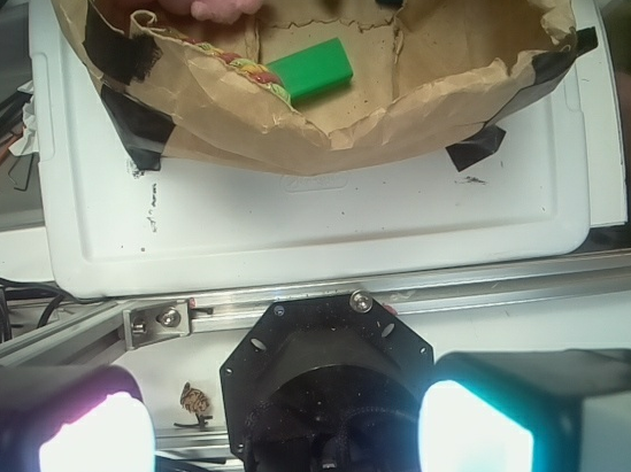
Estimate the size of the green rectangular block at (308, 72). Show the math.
Real size ≈ 4.9 cm
Opposite edges: (283, 82), (347, 58)
Size in the image = √((347 - 283)² + (82 - 58)²) = 68 px
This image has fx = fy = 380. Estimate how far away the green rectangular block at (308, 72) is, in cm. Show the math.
Depth = focal length × real size / size in the image = 380 × 4.9 / 68 = 27.4 cm
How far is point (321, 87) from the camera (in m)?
0.27
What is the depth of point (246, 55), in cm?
26.9
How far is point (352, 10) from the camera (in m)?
0.27
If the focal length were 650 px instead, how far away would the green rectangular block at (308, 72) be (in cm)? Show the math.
Depth = focal length × real size / size in the image = 650 × 4.9 / 68 = 46.8 cm
